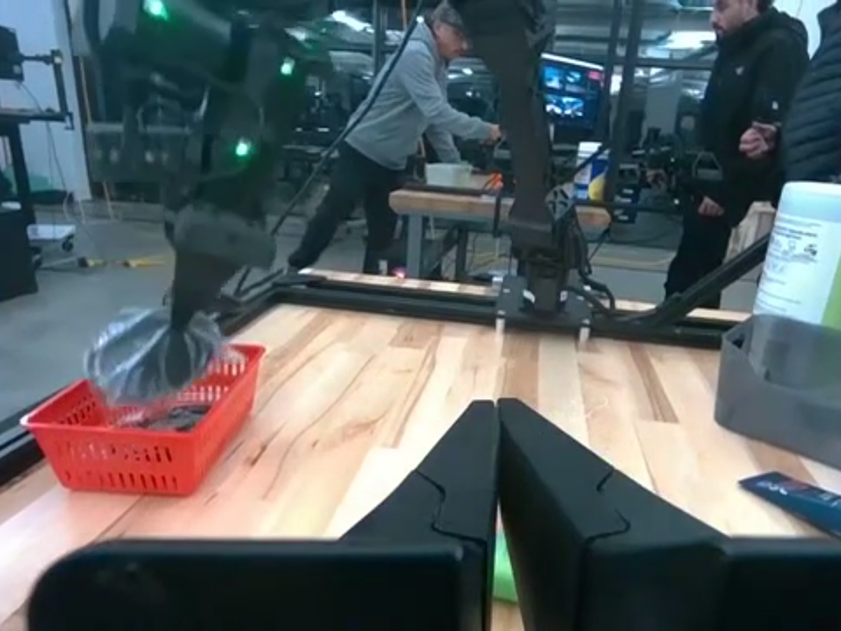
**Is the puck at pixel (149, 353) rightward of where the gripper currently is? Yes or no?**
no

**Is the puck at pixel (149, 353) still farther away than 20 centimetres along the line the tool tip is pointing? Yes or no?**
yes

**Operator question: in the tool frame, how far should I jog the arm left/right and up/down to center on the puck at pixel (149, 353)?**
left by 21.6 centimetres, down by 9.6 centimetres

